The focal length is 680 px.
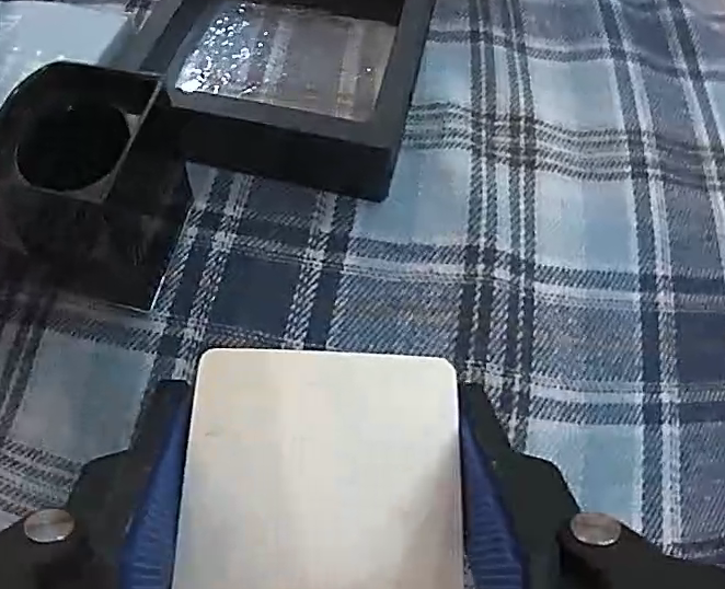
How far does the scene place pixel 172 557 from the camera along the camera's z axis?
9.5 centimetres

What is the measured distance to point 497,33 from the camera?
0.183 meters

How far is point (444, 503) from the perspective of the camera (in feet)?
0.338

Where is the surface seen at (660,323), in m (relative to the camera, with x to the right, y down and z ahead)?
(0.068, 0.008, 0.144)

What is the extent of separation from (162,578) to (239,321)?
6.3 centimetres

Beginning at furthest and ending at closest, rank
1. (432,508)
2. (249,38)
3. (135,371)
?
(249,38)
(135,371)
(432,508)

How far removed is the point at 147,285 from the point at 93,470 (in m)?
0.052

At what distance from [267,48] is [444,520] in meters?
0.132

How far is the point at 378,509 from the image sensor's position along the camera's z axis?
10.2cm

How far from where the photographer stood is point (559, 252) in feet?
0.496

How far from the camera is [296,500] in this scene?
10.2 cm

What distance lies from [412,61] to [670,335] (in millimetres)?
88

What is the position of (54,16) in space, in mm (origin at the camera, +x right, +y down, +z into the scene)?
(-79, -70, 149)

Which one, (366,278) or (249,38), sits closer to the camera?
(366,278)

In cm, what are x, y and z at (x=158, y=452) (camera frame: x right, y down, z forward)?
(-3.0, 2.4, 9.5)

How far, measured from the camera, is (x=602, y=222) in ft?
0.510

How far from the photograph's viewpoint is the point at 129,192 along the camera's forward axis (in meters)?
0.112

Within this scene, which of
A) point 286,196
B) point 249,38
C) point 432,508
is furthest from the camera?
point 249,38

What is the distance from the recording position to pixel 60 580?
69 millimetres

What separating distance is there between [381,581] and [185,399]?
0.044 meters

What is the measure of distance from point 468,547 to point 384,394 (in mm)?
29

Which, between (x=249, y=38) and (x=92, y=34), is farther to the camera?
(x=249, y=38)

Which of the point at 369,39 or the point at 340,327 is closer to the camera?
the point at 340,327
